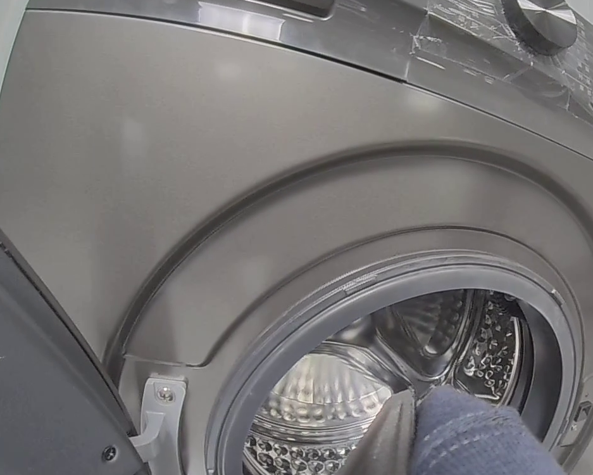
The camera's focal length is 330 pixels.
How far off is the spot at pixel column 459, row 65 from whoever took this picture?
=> approx. 15.6 cm
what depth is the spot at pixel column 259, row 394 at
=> approx. 18.9 cm
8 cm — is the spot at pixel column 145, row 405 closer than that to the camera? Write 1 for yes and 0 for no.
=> 0
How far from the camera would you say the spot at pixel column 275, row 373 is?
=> approx. 18.7 cm
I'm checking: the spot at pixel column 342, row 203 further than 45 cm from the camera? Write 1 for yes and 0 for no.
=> 0
